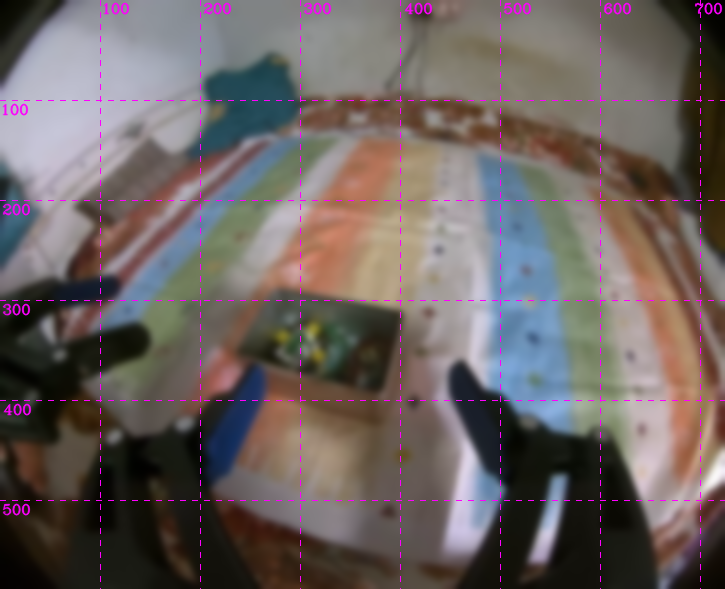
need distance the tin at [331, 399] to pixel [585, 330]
approx 0.348 m

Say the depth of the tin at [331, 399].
Roughly 0.228 m from the viewpoint.

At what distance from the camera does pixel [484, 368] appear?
It's 0.274 m away.

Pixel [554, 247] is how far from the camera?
Depth: 0.399 m.

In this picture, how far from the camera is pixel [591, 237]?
It's roughly 0.418 m from the lens.

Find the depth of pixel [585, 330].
The camera is 0.296 m from pixel [585, 330].

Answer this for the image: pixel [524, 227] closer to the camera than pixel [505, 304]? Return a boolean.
False

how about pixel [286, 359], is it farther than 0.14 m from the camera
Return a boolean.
True

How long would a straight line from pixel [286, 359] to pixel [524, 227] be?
Close to 0.446 m.

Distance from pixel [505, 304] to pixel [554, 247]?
Around 0.190 m.

